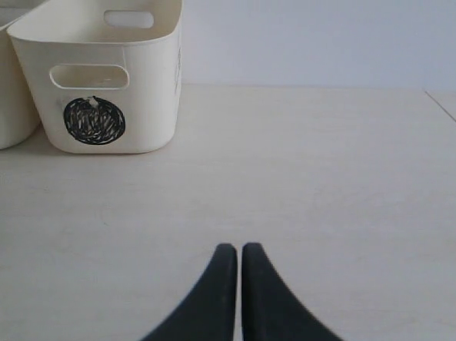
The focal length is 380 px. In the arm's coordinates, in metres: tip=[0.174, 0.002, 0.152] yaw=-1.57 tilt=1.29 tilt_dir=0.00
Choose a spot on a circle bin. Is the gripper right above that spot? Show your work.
Circle bin: at (100, 59)
Going straight down, the gripper lands: below the image
Error right in the image ≈ -0.145 m
Error up in the image ≈ 0.306 m
Image right, in the arm's axes = (cos(yaw), sin(yaw)) = (cos(-1.57), sin(-1.57)) = (0.001, -1.000)
Image up, in the arm's axes = (-sin(yaw), cos(yaw)) = (1.000, 0.001)
Move = error right × image right + error up × image up = -0.145 × (0.001, -1.000) + 0.306 × (1.000, 0.001) = (0.306, 0.145) m
New position = tip + move = (0.174, 0.002) + (0.306, 0.145) = (0.480, 0.147) m
Distance to move = √(0.306² + 0.145²) = 0.339 m
Lined up (within 0.02 m)? 0.339 ≥ 0.02, so no
